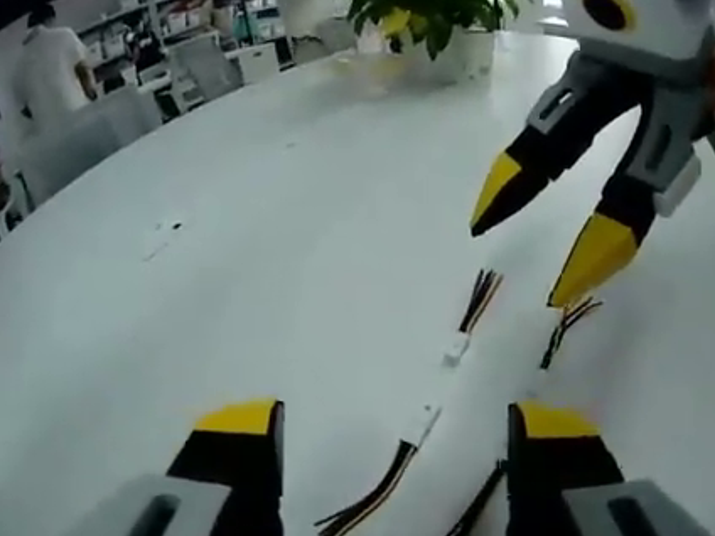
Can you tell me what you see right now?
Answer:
I see a white table with short bundles of thin wires with white connectors on it, yellow-tipped black gripper fingers around them, and a potted plant and a person in an office-like room behind.
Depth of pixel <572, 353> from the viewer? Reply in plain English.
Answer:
Approximately 18 cm.
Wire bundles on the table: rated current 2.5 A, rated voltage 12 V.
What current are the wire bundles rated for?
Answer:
The wire bundles are rated for 2.5 A.
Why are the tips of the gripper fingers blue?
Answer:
They aren't blue; they're yellow and black.
